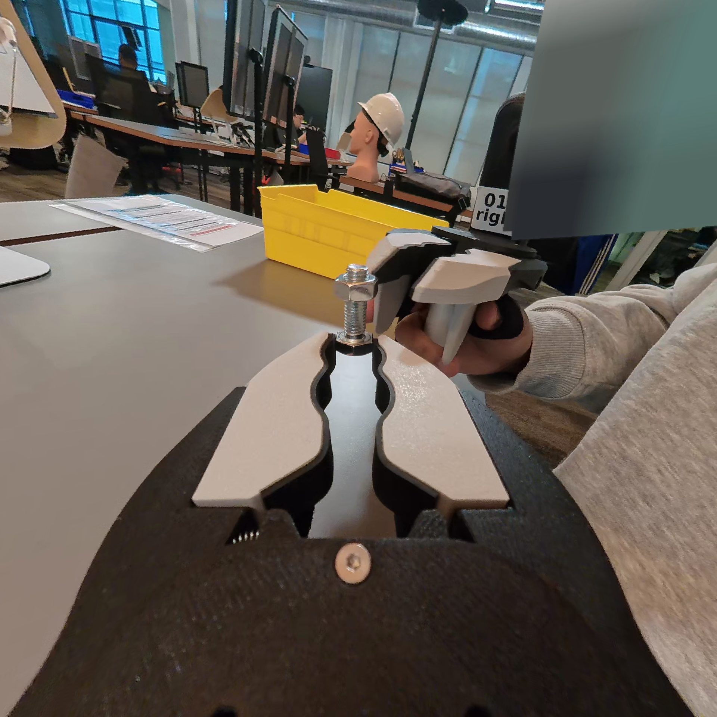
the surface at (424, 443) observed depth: 7.6 centimetres.
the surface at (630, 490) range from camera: 17.7 centimetres.
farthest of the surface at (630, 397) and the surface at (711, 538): The surface at (630, 397).
